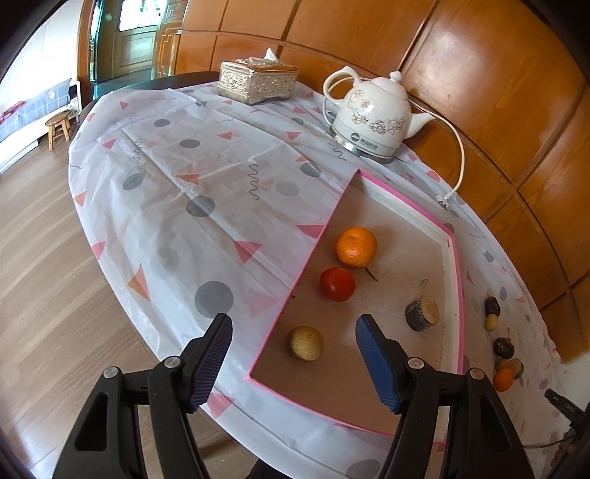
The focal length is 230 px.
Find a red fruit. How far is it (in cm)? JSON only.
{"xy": [337, 284], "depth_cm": 18.0}
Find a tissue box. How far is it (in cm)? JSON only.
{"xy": [258, 82], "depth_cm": 37.9}
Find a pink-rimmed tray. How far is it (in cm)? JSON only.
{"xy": [455, 258], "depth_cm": 25.9}
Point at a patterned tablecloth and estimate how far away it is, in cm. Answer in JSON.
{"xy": [177, 206], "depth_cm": 20.4}
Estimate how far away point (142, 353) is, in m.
0.522
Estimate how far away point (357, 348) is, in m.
0.175
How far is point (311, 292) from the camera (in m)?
0.194
